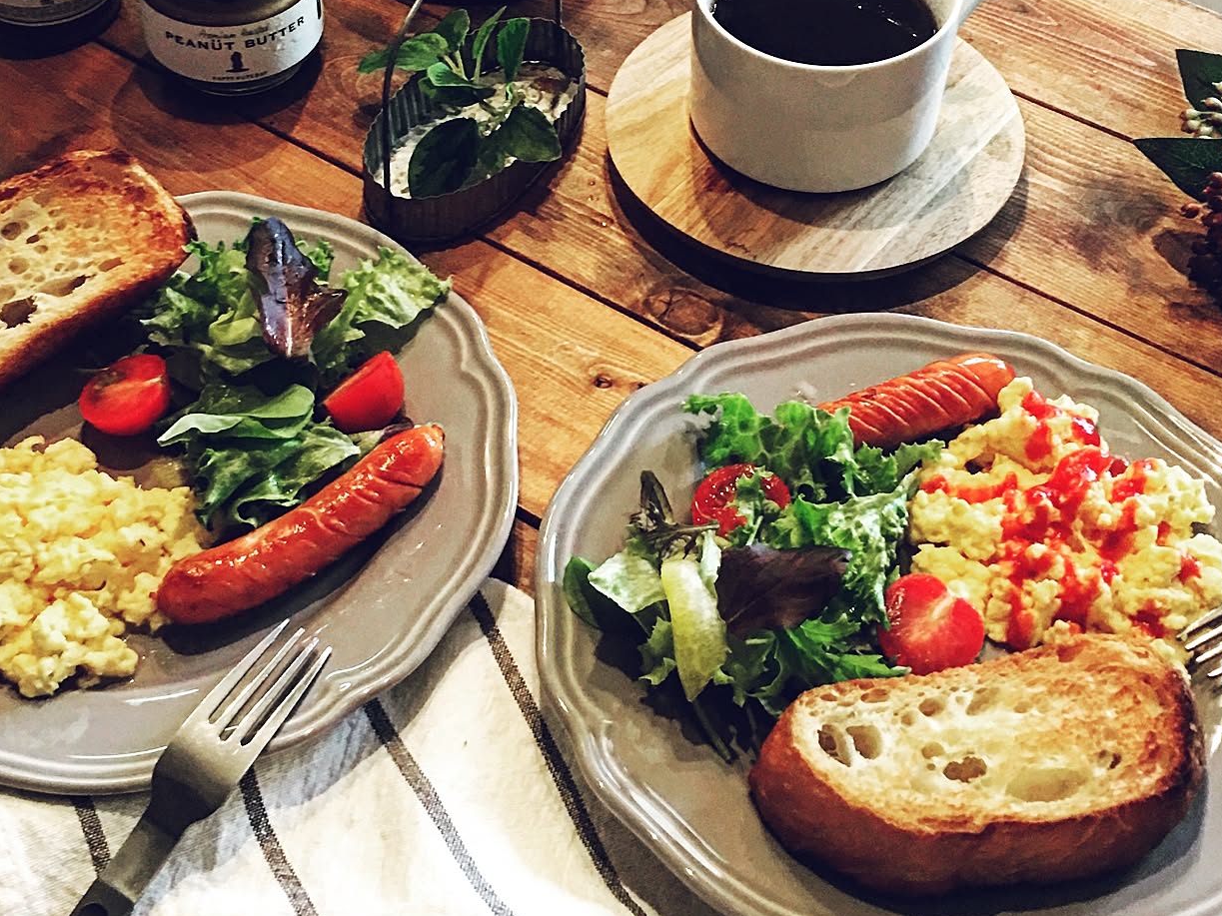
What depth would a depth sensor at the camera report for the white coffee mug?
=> 79.5 centimeters
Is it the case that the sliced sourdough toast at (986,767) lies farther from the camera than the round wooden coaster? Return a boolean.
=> false
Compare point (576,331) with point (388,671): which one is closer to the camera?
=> point (388,671)
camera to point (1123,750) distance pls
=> 66.0 centimeters
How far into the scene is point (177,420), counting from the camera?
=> 74.7 centimeters
